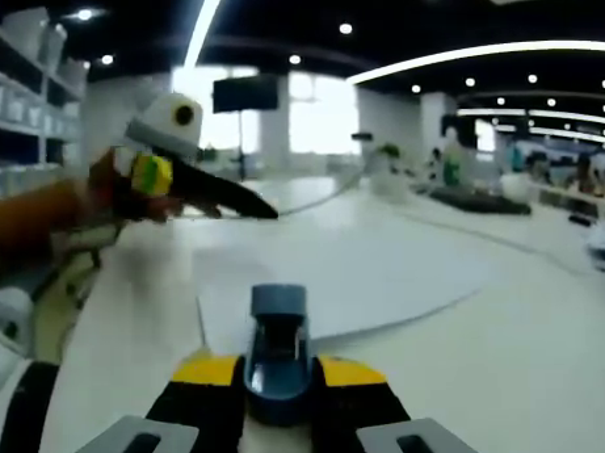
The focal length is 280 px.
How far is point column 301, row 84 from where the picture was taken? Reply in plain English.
Estimated at 452.5 cm.
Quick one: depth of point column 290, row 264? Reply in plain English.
It's 26.7 cm away.
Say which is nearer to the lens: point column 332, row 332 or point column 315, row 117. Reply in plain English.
Closer: point column 332, row 332
